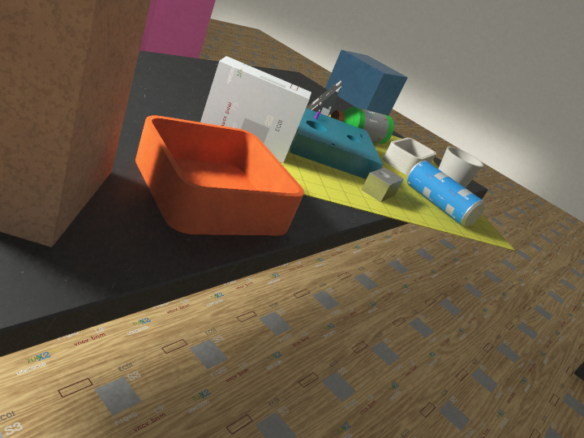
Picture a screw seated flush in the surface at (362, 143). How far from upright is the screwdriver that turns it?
2°
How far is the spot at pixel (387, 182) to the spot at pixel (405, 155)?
19.3 centimeters
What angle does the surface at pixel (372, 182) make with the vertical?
0°
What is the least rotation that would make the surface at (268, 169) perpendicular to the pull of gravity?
90°
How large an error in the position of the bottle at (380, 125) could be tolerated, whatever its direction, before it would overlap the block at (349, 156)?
1.3 centimeters
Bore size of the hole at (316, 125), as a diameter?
4.0 centimeters
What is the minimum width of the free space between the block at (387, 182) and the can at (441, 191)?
5.6 centimeters
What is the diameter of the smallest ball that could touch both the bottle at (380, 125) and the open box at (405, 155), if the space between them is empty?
2.5 centimeters
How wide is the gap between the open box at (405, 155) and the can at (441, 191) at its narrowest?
3.5 centimeters
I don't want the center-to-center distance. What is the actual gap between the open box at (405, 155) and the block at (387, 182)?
12.8 centimeters
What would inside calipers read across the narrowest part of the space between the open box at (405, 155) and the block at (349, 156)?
4.6 centimeters
